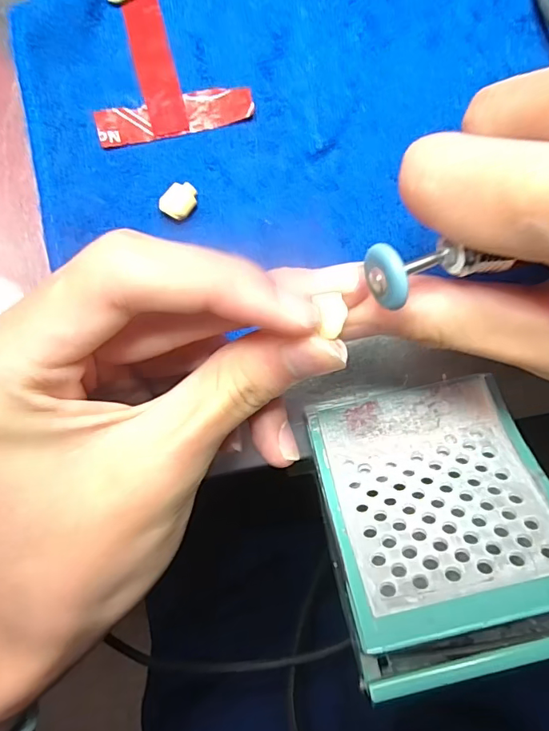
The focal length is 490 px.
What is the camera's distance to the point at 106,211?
0.632ft

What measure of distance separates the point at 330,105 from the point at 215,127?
4.5cm

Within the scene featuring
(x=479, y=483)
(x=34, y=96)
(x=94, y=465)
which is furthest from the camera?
(x=34, y=96)

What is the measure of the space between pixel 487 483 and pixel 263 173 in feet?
0.46

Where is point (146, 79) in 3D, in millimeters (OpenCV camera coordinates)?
(-48, -107, 190)

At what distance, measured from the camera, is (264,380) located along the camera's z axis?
0.422 ft

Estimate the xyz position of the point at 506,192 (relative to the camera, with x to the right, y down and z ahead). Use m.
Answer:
(0.044, -0.033, 0.093)

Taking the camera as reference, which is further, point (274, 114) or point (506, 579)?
point (274, 114)

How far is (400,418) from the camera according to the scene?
18.3 cm

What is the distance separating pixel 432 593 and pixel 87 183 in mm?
186

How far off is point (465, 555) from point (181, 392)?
0.10 m

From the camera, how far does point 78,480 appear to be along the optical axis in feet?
0.41

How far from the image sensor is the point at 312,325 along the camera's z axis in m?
0.11

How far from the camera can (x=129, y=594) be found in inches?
5.45

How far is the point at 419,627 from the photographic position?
127 mm

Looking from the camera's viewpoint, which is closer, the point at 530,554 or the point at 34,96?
the point at 530,554

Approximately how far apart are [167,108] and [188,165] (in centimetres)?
2.2

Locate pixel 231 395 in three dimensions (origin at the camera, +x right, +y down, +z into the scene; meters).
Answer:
(-0.011, 0.008, 0.129)

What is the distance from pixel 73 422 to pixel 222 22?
0.533 ft

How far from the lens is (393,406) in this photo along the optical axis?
184 millimetres

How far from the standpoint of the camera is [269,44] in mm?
191

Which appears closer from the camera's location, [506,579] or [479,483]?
[506,579]

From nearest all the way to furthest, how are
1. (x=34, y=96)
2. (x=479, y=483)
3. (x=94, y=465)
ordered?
(x=94, y=465), (x=479, y=483), (x=34, y=96)
